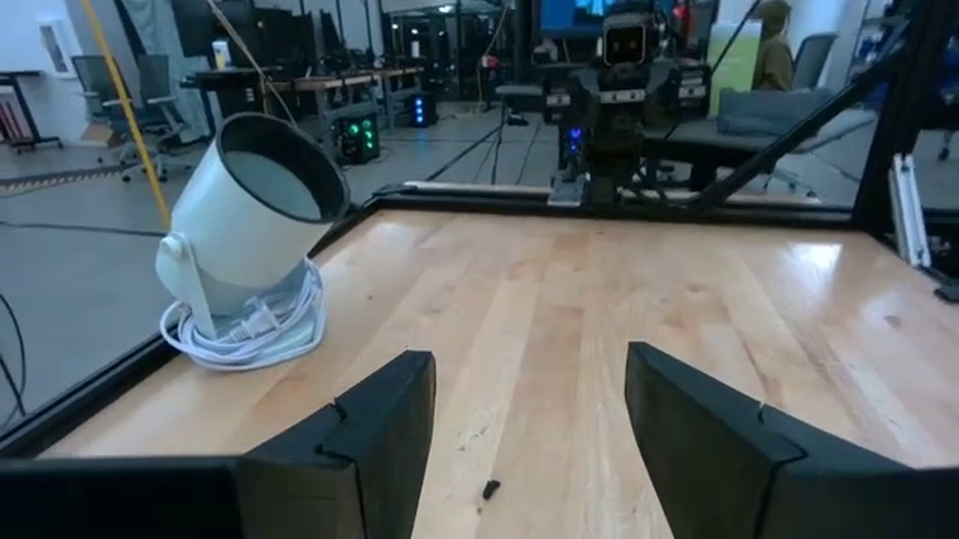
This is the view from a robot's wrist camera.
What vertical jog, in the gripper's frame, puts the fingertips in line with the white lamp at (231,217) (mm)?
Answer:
Down: 24 millimeters
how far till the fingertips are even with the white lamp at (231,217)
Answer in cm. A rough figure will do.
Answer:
24 centimeters
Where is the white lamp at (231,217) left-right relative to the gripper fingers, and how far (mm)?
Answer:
Left: 191 millimeters
